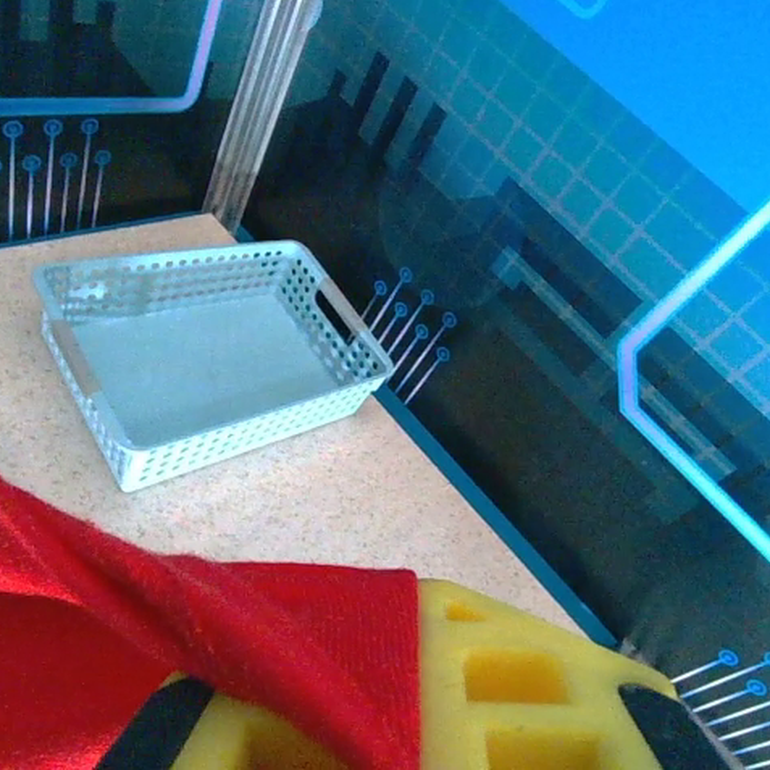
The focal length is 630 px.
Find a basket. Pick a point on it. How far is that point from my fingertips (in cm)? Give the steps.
Where the fingertips would meet: at (416, 612), depth ≈ 9.3 cm
Basket: at (199, 357), depth ≈ 65.9 cm
Forward = object depth - fingertip depth = 65.9 - 9.3 = 56.6 cm
Right of the fingertips ≈ -22.1 cm
Down from the fingertips ≈ -6.0 cm
Distance = √(forward² + right² + down²) = √(56.6² + (-22.1)² + (-6.0)²) = 61.1 cm
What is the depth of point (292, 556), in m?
0.574
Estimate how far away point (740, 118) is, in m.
0.455
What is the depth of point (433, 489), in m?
0.700
